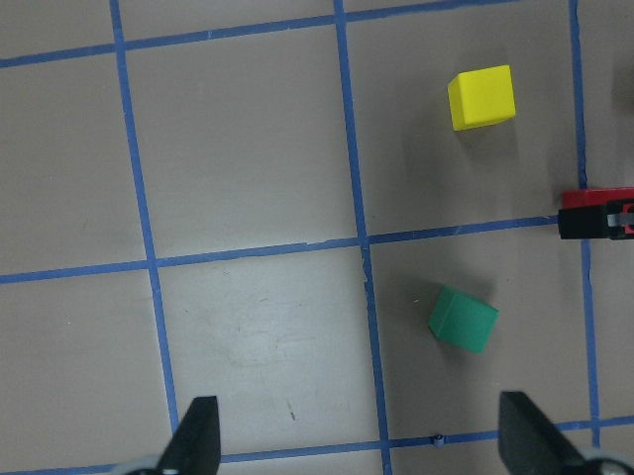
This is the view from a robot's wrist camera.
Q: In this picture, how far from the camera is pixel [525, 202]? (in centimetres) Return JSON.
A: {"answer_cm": 49.9}
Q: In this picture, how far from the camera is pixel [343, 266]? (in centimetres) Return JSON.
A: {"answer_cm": 51.1}
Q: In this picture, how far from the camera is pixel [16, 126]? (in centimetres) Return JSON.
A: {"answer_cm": 50.5}
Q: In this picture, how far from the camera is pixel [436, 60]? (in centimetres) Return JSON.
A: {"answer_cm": 48.7}
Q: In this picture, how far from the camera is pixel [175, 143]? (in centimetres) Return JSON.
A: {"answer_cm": 50.3}
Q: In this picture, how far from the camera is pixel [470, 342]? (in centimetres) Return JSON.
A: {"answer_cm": 46.4}
